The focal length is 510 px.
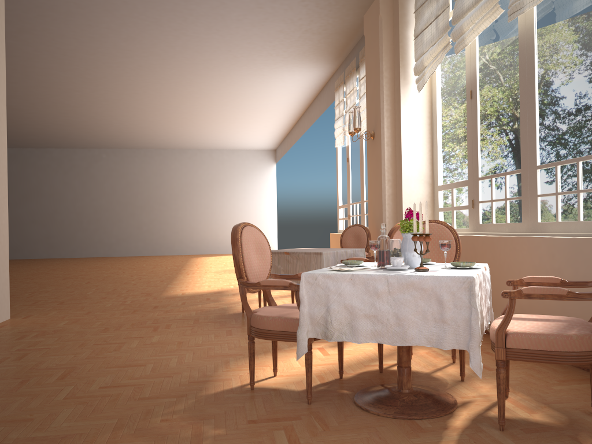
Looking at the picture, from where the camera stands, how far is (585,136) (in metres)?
3.27

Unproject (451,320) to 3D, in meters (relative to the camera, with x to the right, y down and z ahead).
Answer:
(0.64, 0.38, 2.13)

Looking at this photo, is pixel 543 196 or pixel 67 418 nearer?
pixel 67 418

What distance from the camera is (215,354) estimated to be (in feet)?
12.1

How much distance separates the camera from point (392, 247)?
8.63 ft

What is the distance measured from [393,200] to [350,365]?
8.88 feet

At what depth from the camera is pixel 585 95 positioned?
128 inches

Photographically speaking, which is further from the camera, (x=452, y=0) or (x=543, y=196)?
(x=452, y=0)

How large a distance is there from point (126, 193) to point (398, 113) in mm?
15403

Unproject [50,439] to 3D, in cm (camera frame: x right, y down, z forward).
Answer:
(-106, 91, 221)

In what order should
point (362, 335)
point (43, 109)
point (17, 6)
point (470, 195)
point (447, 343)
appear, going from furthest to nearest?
point (43, 109), point (17, 6), point (470, 195), point (362, 335), point (447, 343)

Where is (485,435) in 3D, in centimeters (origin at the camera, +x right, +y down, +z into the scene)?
(80, 87, 216)

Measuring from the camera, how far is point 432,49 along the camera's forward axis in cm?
495

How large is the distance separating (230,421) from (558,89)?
3.02 m

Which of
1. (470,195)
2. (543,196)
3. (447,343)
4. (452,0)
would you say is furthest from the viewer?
(452,0)

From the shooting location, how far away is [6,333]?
457 cm

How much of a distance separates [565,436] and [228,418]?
1467 mm

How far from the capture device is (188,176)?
19.4 metres

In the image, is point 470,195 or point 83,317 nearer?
point 470,195

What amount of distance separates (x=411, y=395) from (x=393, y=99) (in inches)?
152

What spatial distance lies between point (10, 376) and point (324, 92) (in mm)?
9258

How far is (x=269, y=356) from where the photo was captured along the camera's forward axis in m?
3.58

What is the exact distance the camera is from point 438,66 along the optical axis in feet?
17.6
